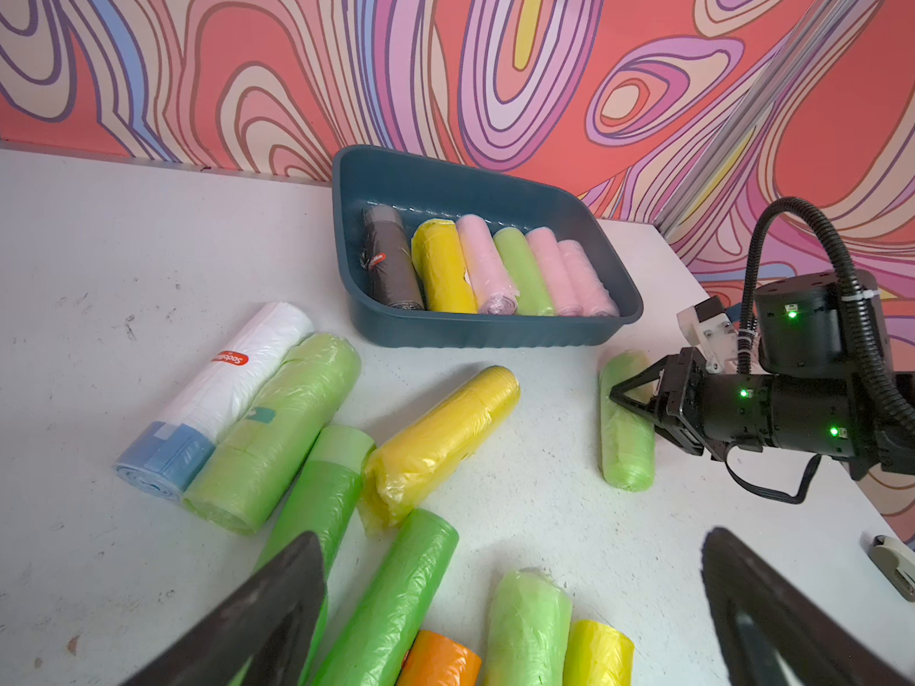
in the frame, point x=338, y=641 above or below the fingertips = below
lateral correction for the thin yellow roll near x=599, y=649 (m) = 0.061 to the right
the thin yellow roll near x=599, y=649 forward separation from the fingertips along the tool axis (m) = 0.080
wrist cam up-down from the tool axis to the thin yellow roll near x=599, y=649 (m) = 0.204 down
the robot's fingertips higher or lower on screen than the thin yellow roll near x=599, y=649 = higher
